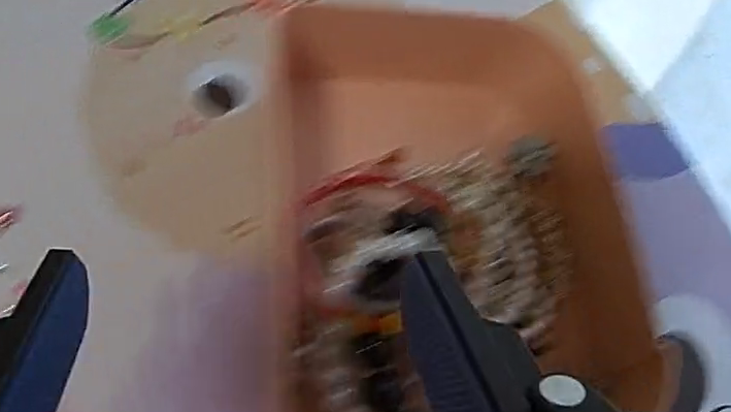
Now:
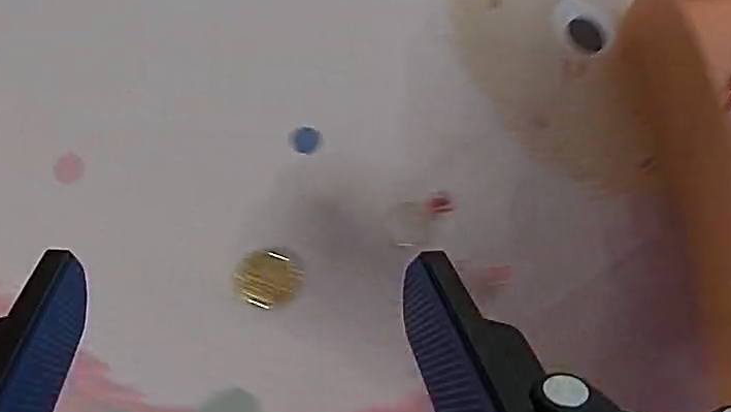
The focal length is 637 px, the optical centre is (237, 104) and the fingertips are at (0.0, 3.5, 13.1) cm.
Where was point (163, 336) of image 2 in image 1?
out of view
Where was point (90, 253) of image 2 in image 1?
out of view
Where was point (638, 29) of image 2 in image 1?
[270, 94]
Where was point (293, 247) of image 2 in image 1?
out of view
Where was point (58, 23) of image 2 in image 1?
out of view
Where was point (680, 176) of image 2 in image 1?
[266, 243]
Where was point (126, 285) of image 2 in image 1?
out of view
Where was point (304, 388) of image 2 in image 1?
out of view
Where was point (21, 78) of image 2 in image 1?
out of view
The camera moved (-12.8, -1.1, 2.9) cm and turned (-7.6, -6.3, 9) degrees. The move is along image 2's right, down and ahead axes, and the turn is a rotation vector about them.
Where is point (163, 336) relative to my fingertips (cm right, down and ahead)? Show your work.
Match in image 1: out of view, so can't triangulate
Depth by eye ≈ 20.5 cm
Right of the camera ≈ -2.5 cm
Down from the camera ≈ 7.9 cm
Offset = (right, down, depth) - fingertips = (-2.5, 7.9, 20.5) - (0.0, 3.5, 13.1) = (-2.5, 4.4, 7.4) cm
Would closing now pinch that exact spot? no
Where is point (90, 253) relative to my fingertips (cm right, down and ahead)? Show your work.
Match in image 1: out of view, so can't triangulate
Depth by eye ≈ 22.2 cm
Right of the camera ≈ -5.3 cm
Down from the camera ≈ 5.4 cm
Offset = (right, down, depth) - fingertips = (-5.3, 5.4, 22.2) - (0.0, 3.5, 13.1) = (-5.3, 1.9, 9.1) cm
Would closing now pinch that exact spot? no
